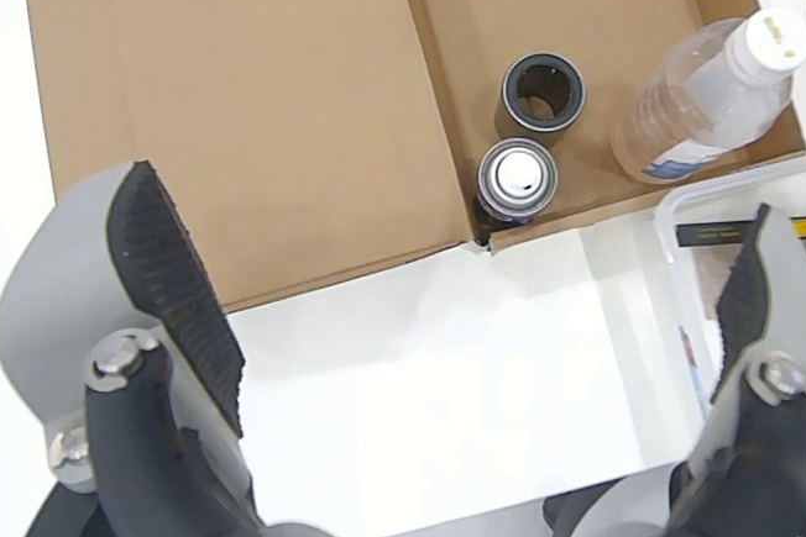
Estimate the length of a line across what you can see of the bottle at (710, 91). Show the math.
True span ≈ 6.6 cm
Opposite edges: (683, 40), (742, 148)
Span in pixels = sqrt((742 - 683)^2 + (148 - 40)^2) = 123 px
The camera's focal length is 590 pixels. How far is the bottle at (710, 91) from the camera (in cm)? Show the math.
Distance from the camera = focal length * true span / span in pixels = 590 * 6.6 / 123 = 31.7 cm
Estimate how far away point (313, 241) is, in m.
0.36
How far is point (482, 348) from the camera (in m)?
0.41
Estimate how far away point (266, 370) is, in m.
0.40
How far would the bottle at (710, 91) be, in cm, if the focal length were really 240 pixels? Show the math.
Distance from the camera = focal length * true span / span in pixels = 240 * 6.6 / 123 = 12.9 cm
